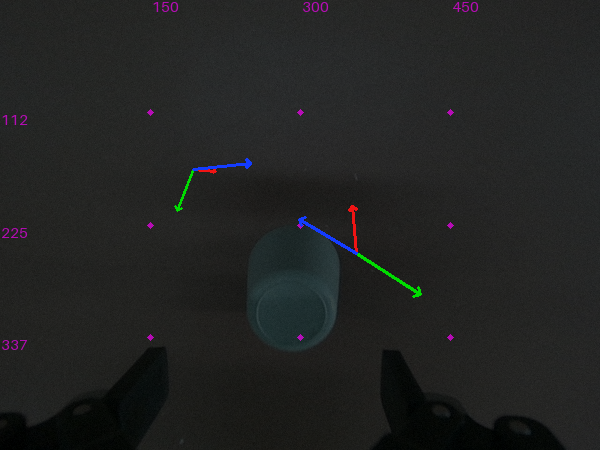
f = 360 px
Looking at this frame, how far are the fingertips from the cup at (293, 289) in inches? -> Something like 2.3 inches.
